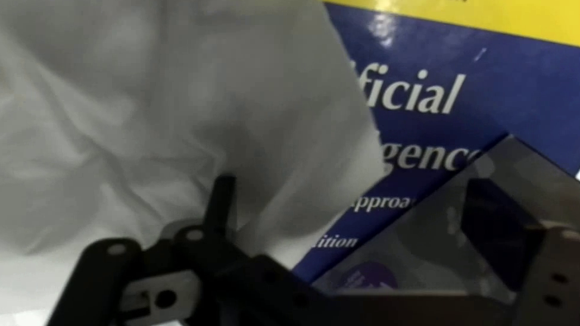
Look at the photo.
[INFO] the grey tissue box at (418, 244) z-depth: 19 centimetres
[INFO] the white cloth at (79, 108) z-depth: 14 centimetres
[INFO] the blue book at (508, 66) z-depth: 17 centimetres
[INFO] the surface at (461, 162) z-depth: 19 centimetres
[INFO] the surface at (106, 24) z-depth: 13 centimetres
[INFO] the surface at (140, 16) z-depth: 13 centimetres
